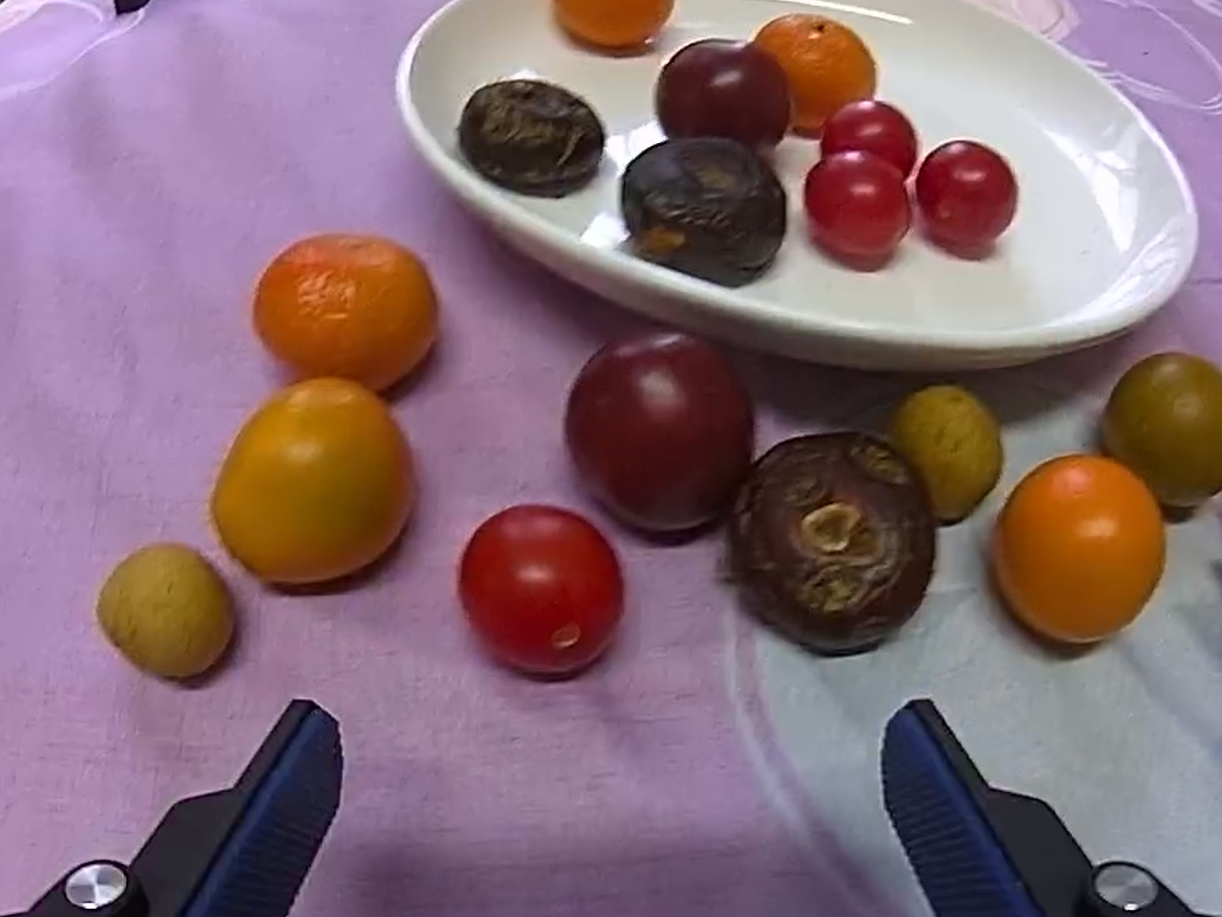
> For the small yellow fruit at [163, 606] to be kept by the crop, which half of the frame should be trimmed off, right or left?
right
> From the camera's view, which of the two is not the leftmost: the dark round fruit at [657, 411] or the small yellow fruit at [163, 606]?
the dark round fruit
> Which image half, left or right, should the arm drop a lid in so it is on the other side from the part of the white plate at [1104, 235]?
left
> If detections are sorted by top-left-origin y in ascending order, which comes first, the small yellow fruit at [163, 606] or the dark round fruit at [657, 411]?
the dark round fruit
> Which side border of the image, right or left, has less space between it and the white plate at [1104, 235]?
right
